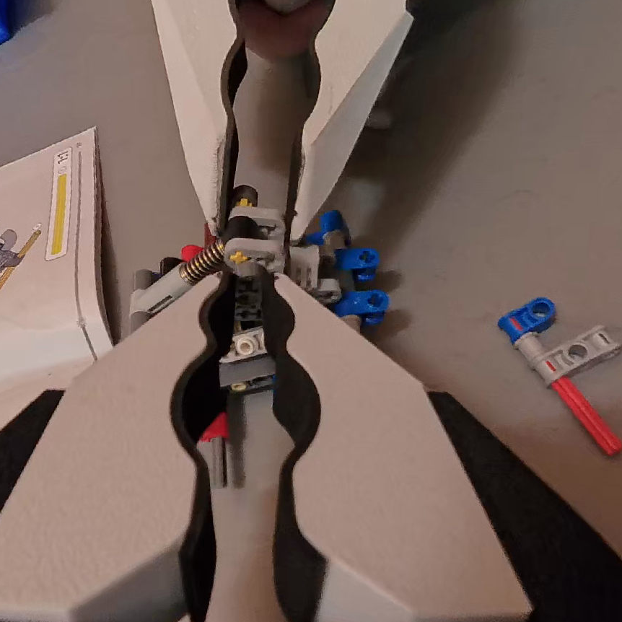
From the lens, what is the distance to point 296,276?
16.0 centimetres

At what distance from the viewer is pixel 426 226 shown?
0.21 meters

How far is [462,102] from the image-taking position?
240mm

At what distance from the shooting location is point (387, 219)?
0.720ft

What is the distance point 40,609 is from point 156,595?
13 mm

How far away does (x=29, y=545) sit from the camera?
66mm

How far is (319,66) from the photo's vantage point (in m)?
0.15

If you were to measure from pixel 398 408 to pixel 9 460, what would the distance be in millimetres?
60

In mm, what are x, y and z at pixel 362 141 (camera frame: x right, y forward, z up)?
(19, 242, 67)

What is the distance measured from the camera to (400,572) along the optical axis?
68 millimetres

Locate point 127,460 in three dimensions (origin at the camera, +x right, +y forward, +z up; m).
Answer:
(-0.027, 0.079, -0.022)

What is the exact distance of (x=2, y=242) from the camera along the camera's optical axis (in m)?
0.24

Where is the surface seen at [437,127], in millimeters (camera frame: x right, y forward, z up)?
(47, 236, 69)

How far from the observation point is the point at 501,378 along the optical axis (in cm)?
18.1
